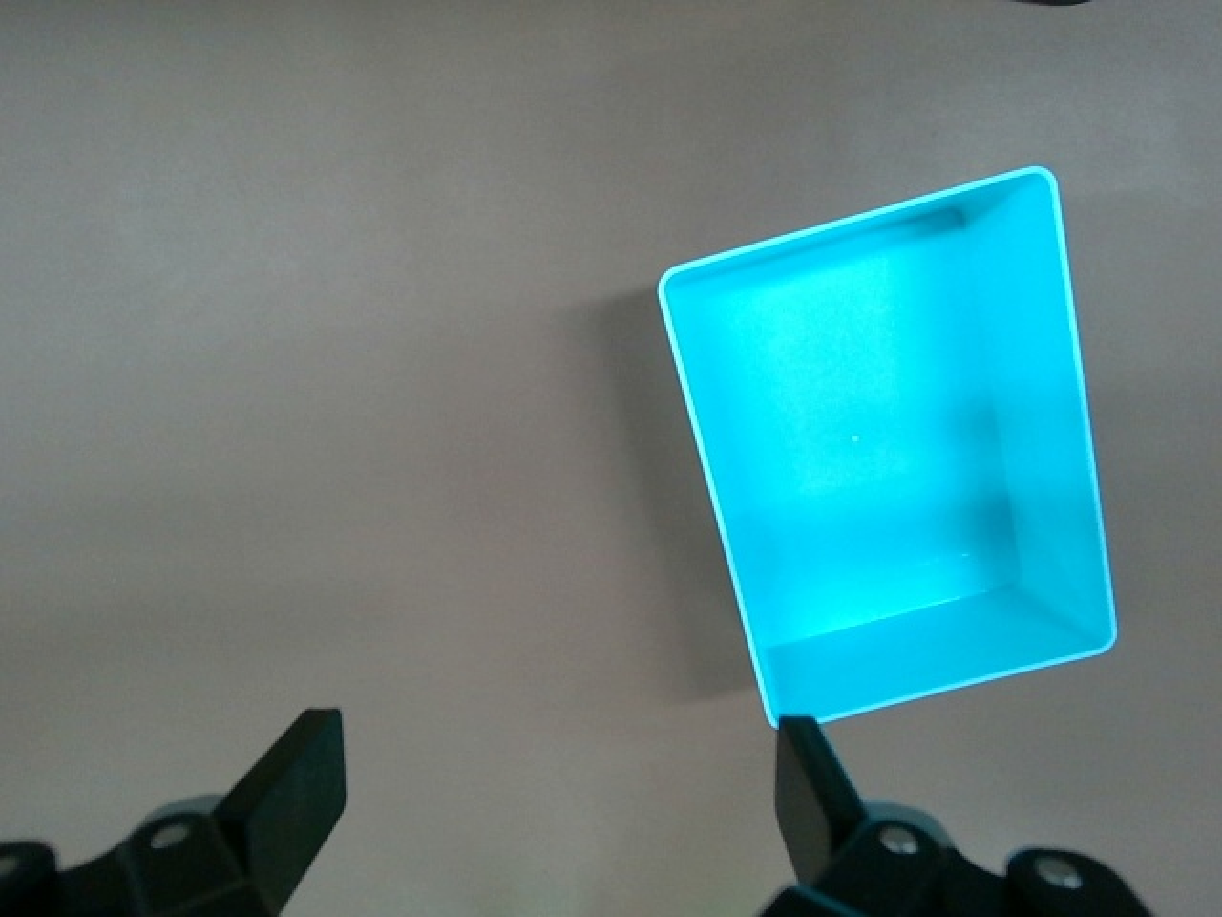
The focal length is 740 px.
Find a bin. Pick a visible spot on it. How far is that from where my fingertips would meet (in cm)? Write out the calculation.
Where the fingertips would meet: pixel (566, 730), depth ≈ 16.4 cm
Bin: pixel (1070, 461), depth ≈ 48.1 cm
Forward = object depth - fingertip depth = 48.1 - 16.4 = 31.7 cm
Right of the fingertips ≈ 30.9 cm
Down from the fingertips ≈ -6.0 cm
Straight-line distance = √(forward² + right² + down²) = √(31.7² + 30.9² + (-6.0)²) = 44.7 cm
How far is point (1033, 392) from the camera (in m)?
0.501
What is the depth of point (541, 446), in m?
0.564
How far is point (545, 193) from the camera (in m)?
0.524
